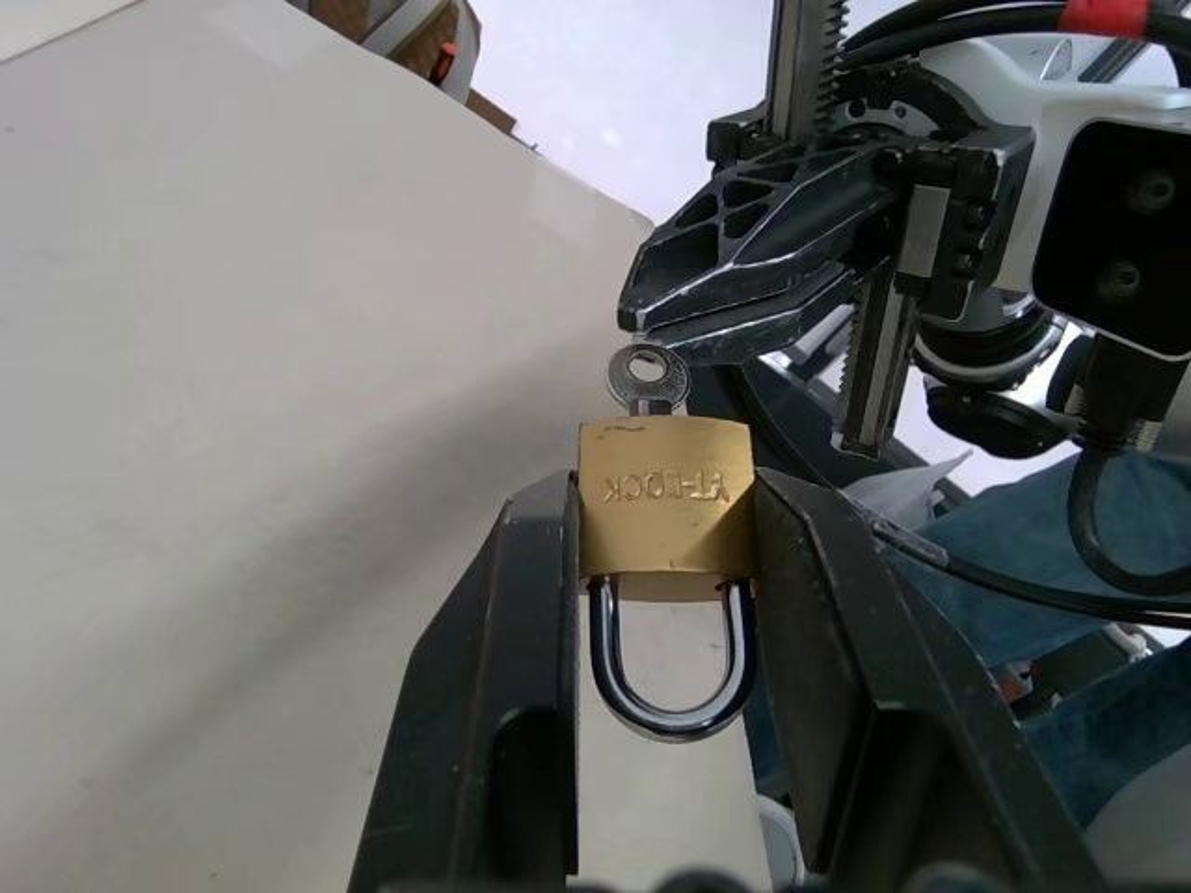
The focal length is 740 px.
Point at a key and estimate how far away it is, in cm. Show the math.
Location: (644, 374)
Opposite edges: (609, 379), (689, 379)
Span in the image = 689 − 609 = 80 px
Real span ≈ 1.2 cm
Depth = focal length × real span / span in the image = 740 × 1.2 / 80 = 11.1 cm
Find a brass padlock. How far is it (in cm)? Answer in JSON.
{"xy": [665, 518], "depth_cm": 9.6}
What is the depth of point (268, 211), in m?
0.36
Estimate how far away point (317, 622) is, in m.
0.23
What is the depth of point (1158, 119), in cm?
13.9
